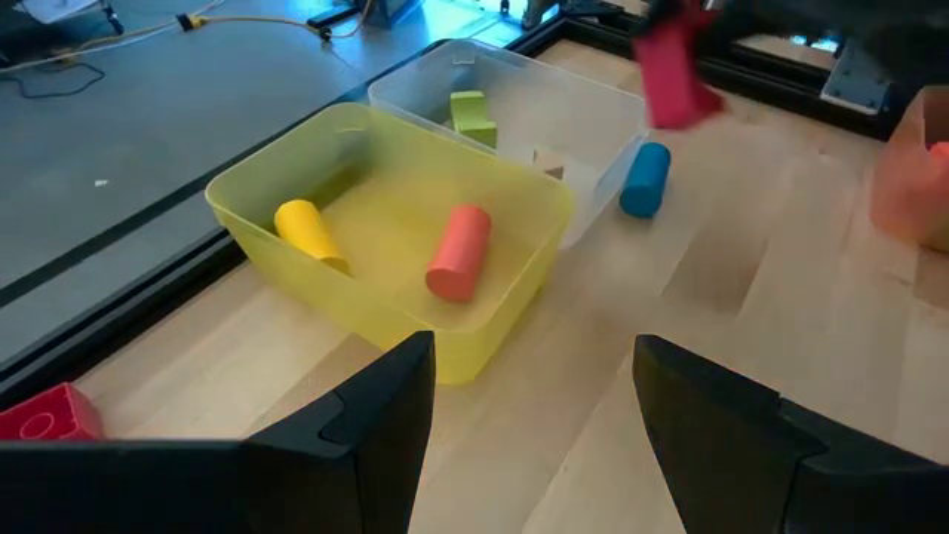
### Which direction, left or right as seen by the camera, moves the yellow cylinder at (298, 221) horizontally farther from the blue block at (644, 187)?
left

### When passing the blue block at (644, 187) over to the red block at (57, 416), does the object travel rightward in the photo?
no

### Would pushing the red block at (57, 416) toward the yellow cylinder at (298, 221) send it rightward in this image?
yes

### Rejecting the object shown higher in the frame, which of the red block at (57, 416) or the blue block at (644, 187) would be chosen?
the red block

